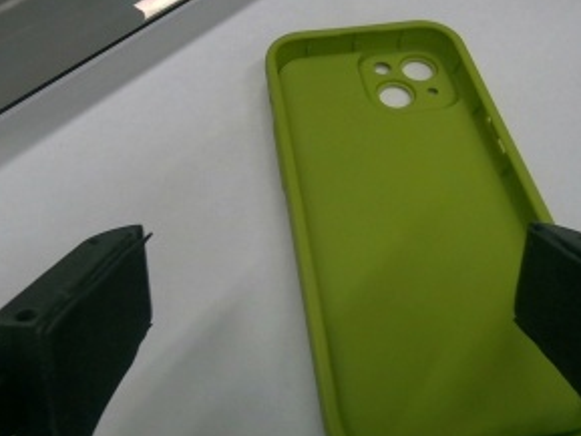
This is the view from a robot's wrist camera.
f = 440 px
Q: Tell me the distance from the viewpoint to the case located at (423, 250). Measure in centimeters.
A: 13.3
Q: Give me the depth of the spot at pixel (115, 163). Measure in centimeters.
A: 15.2
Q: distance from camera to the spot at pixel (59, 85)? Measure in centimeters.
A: 17.1
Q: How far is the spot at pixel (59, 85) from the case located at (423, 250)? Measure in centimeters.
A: 15.1
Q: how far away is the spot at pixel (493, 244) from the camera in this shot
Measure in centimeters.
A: 13.3
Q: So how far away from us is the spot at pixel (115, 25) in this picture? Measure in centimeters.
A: 18.3
